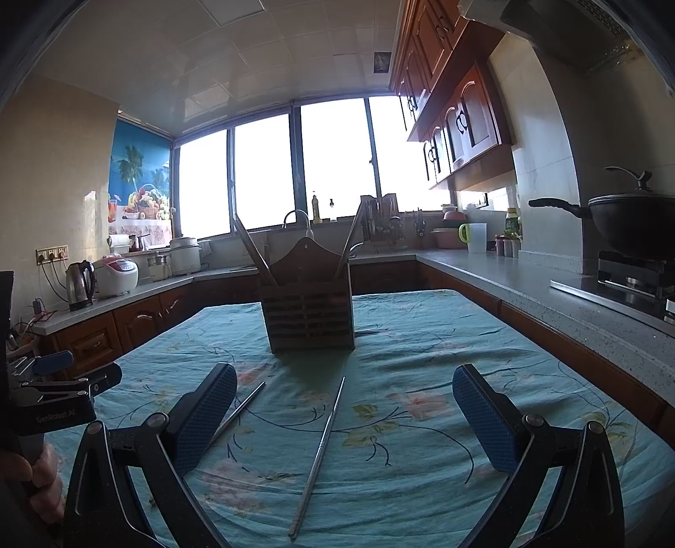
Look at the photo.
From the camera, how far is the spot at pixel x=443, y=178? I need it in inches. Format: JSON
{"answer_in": 58.7}

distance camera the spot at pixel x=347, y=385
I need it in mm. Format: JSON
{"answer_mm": 303}

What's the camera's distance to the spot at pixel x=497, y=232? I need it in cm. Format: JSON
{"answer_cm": 134.7}

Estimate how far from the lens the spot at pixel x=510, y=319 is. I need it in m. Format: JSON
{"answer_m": 0.448}

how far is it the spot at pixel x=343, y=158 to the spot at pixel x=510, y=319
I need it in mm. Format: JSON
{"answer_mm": 1982}

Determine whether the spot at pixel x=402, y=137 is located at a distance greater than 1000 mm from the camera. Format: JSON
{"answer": true}

